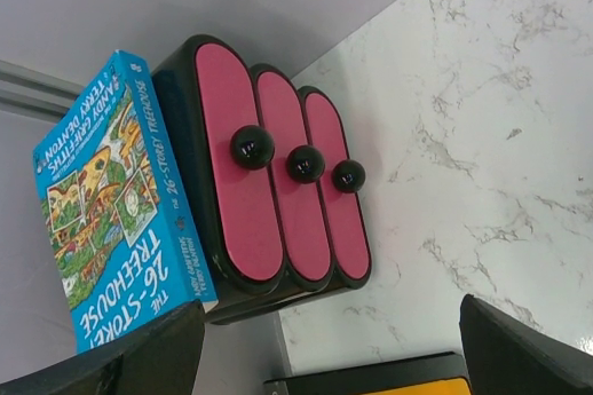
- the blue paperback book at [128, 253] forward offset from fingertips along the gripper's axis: 106 mm.
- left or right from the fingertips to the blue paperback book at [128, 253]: Left.
